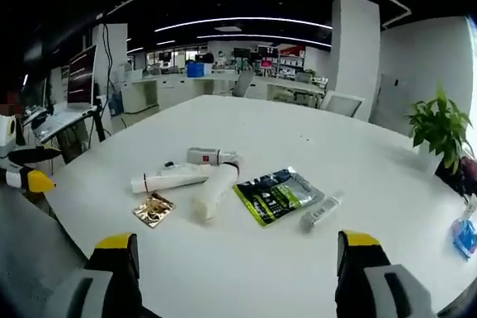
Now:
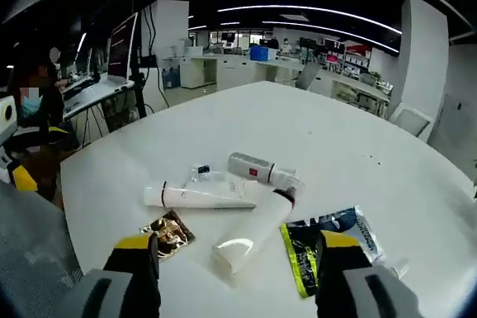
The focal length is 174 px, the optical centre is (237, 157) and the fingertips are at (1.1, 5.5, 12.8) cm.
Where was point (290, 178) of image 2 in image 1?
[233, 157]
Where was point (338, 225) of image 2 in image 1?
[277, 181]
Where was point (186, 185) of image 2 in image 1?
[160, 173]
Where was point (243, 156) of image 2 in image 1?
[197, 149]
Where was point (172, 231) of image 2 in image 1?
[158, 205]
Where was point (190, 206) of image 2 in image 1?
[166, 186]
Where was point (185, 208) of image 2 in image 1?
[163, 189]
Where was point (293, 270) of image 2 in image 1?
[251, 211]
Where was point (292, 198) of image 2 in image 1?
[237, 167]
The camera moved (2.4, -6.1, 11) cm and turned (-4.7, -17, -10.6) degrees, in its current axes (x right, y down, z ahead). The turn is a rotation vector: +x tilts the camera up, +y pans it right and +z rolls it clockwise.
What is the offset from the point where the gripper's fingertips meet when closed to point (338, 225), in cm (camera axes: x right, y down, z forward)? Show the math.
Match in image 1: (277, 181)
Lens distortion: too large to triangulate
Depth ≈ 22.0 cm
Right of the camera ≈ 15.5 cm
Down from the camera ≈ 10.6 cm
Offset = (right, down, depth) − fingertips = (15.5, 10.6, 22.0) − (1.1, 5.5, 12.8) = (14.4, 5.1, 9.2) cm
If I closed now, would that point be between the fingertips? no
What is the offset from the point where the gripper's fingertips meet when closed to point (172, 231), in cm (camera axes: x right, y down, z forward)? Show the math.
Match in image 1: (158, 205)
Lens distortion: too large to triangulate
Depth ≈ 21.5 cm
Right of the camera ≈ -9.2 cm
Down from the camera ≈ 10.4 cm
Offset = (right, down, depth) − fingertips = (-9.2, 10.4, 21.5) − (1.1, 5.5, 12.8) = (-10.3, 4.9, 8.7) cm
If I closed now, would that point be between the fingertips? no
